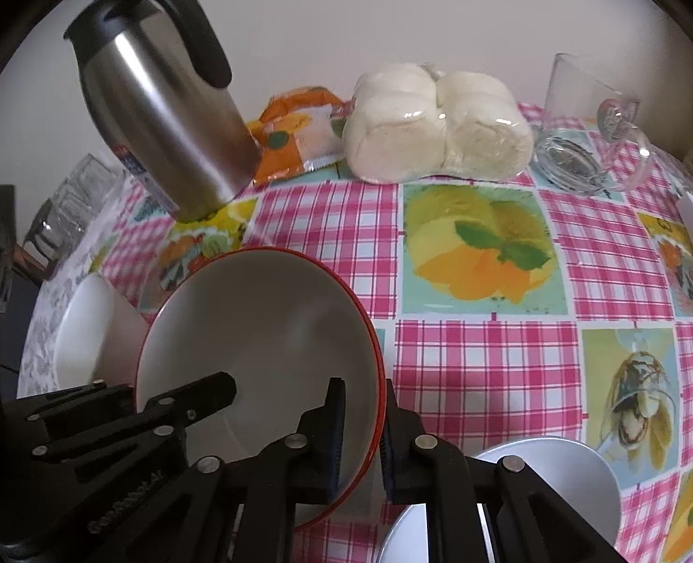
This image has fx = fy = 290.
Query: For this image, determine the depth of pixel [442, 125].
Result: 6.7 inches
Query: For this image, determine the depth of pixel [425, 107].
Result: 6.5 inches
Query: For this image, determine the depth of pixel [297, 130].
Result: 8.9 inches
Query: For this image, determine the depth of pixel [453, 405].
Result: 5.5 inches
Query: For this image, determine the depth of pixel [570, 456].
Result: 2.9 inches
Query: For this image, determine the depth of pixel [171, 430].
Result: 2.8 inches
